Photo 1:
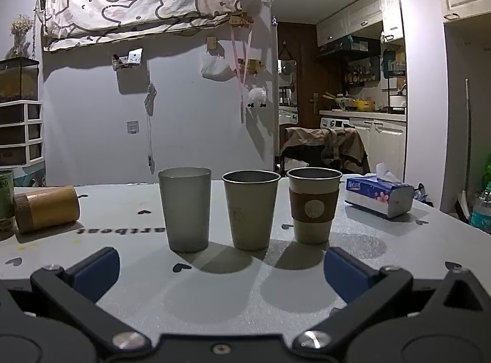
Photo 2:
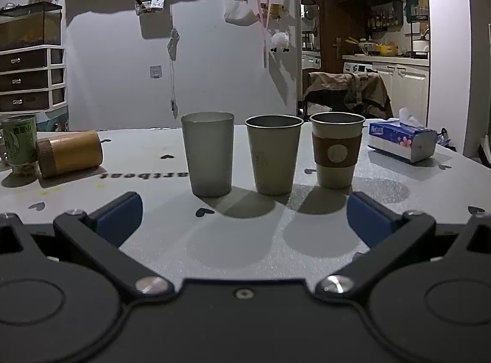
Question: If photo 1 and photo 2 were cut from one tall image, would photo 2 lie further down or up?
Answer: down

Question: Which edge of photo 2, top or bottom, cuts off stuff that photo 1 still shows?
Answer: top

